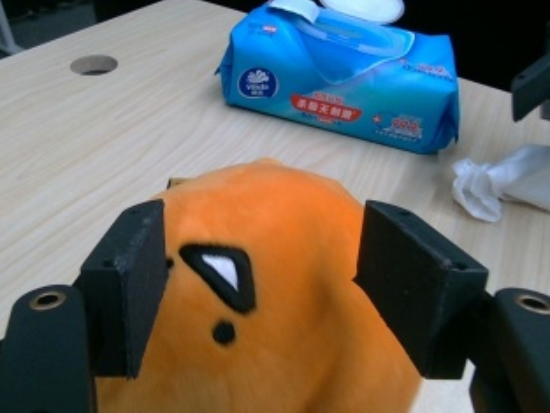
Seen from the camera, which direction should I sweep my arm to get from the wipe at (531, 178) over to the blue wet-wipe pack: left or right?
left
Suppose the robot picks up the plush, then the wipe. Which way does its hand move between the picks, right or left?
right
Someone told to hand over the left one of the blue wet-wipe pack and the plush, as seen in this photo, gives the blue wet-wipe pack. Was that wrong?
yes
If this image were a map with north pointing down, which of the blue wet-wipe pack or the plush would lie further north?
the plush
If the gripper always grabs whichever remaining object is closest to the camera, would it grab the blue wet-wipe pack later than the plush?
yes
